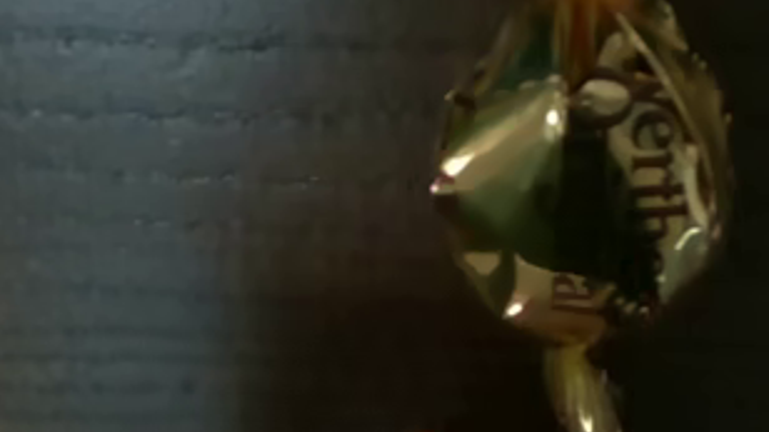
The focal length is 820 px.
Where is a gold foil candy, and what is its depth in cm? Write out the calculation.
Pixel: (580, 183)
Endpoints: (498, 38), (670, 296)
Span in pixels = sqrt((670 - 498)^2 + (296 - 38)^2) = 310 px
Physical span: about 2.1 cm
Distance from the camera = focal length * physical span / span in pixels = 820 * 2.1 / 310 = 5.6 cm
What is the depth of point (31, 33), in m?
0.063
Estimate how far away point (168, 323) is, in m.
0.076
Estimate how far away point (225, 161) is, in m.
0.068
